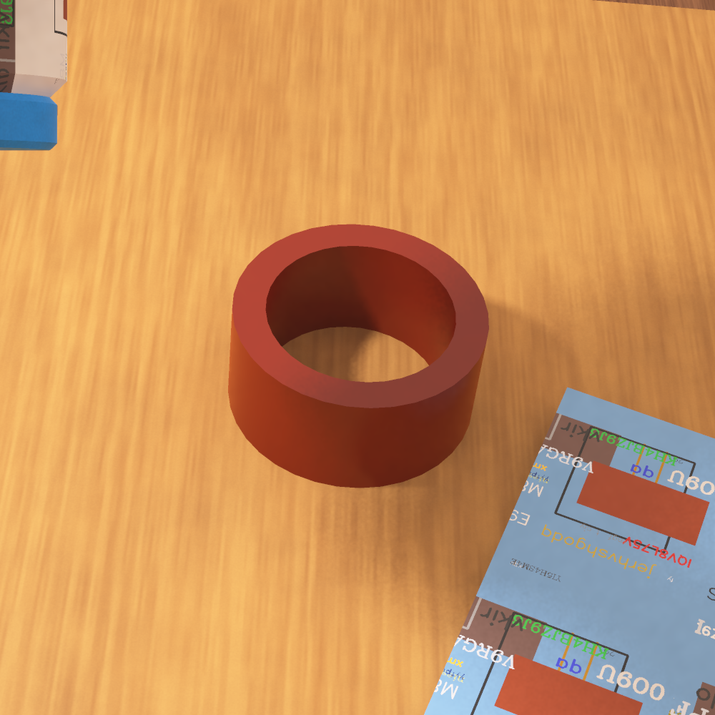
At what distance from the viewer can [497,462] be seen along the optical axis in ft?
2.288

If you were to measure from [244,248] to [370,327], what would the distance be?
73 millimetres

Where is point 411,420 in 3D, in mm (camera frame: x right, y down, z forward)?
(21, 24, 659)

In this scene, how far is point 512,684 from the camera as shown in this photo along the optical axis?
610 mm

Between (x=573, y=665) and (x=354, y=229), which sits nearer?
(x=573, y=665)

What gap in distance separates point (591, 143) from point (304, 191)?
0.488ft

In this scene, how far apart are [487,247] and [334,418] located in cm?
16.7

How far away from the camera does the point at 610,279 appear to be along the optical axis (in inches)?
30.62

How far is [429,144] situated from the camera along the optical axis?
832mm

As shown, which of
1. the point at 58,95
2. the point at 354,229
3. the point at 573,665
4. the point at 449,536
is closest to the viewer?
the point at 573,665

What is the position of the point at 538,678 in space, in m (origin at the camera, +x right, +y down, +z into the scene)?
(0.064, 0.115, 0.613)

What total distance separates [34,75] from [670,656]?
0.314 meters

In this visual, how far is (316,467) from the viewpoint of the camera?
0.675 m

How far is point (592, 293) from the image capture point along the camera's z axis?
30.34 inches

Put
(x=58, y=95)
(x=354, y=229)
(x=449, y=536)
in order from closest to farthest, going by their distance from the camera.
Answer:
(x=449, y=536) → (x=354, y=229) → (x=58, y=95)

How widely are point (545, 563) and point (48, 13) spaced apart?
290mm

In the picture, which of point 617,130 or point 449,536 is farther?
point 617,130

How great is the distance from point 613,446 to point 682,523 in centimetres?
4.4

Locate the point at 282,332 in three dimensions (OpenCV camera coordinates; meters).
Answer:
(-0.032, -0.010, 0.725)

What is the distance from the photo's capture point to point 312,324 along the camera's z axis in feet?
2.414

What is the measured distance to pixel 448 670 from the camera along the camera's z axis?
0.612m

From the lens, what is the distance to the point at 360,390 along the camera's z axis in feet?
2.142
